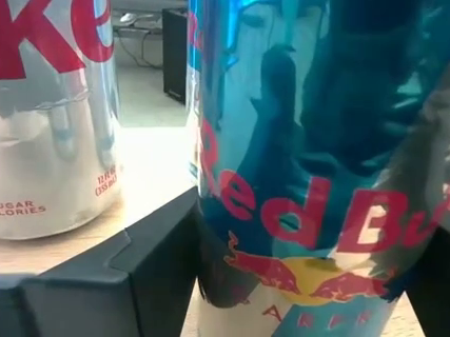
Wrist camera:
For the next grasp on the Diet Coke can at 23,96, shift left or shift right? From what I can see, left.
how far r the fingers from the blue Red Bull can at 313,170 approx 5.4 cm
